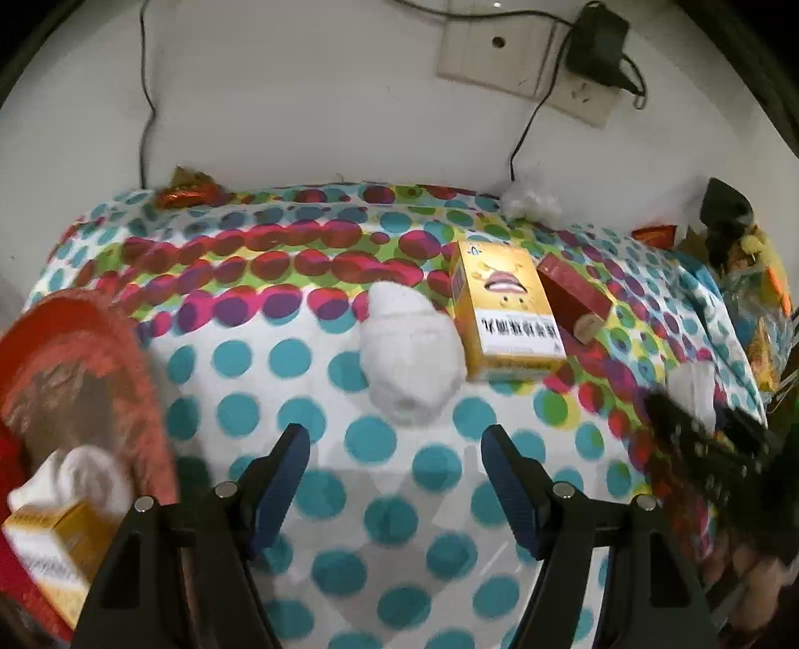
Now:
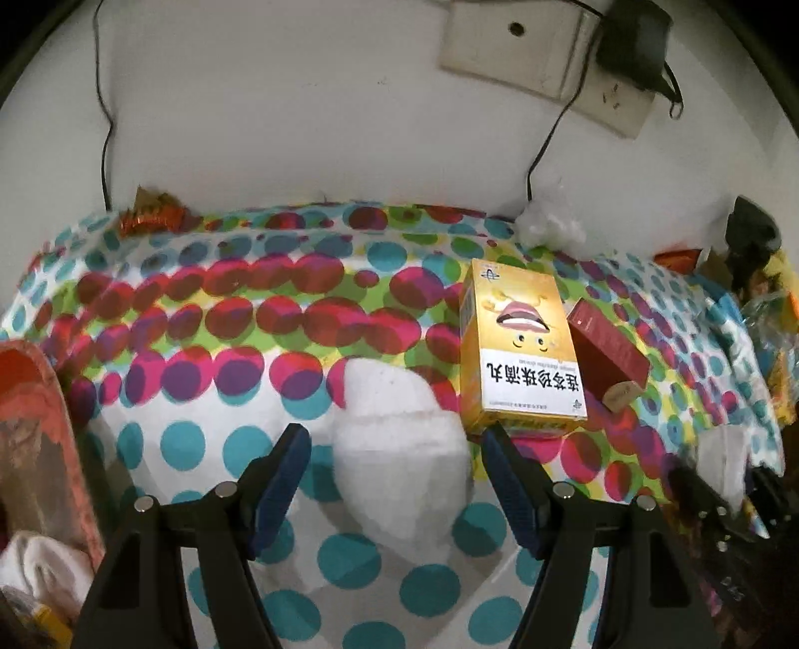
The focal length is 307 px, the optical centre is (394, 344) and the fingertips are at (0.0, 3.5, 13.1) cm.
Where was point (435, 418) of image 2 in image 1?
[435, 316]
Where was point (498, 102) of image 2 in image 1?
[484, 101]
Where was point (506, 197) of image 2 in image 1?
[493, 179]
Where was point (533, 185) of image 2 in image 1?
[515, 168]
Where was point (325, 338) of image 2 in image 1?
[349, 278]
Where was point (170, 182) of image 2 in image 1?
[204, 166]
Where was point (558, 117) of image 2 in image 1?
[534, 111]
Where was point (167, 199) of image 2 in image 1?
[203, 178]
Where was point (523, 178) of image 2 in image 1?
[506, 163]
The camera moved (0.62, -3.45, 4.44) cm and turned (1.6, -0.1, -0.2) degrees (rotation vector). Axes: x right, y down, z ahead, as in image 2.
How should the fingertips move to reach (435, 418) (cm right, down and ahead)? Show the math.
In image 1: (435, 316)
Lens distortion: small
With the camera's turn undone = (435, 316) rotated by (-1.6, 0.1, 0.2) degrees = (436, 325)
Parallax in y = 325 - 418 = -93 px
Pixels from centre = 325 - 344 = -19 px
Depth = (focal length * move down - pixels from centre * move ahead) / parallax = (307 * (-3.45) - (-19) * 4.44) / (-93) = (-1059.15 - (-84.36)) / (-93) = -974.79 / (-93) = 10.5 cm
Right of the camera = (x - centre x) * depth / focal length = (435 - 394) * 10.5 / 307 = 1.4 cm
Down from the camera = (y - centre y) * depth / focal length = (418 - 344) * 10.5 / 307 = 2.5 cm
Offset = (right, down, depth) - fingertips = (1.4, 2.5, 10.5) - (0.0, 3.5, 13.1) = (1.4, -1.0, -2.6) cm
Between the fingers? maybe
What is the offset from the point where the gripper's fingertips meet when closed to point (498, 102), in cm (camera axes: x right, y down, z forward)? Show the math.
In image 1: (484, 101)
Lens distortion: too large to triangulate
Depth by eye: about 15.0 cm
Right of the camera: about 7.0 cm
Down from the camera: about -16.4 cm
Offset = (right, down, depth) - fingertips = (7.0, -16.4, 15.0) - (0.0, 3.5, 13.1) = (7.0, -19.9, 1.9) cm
Between the fingers? no
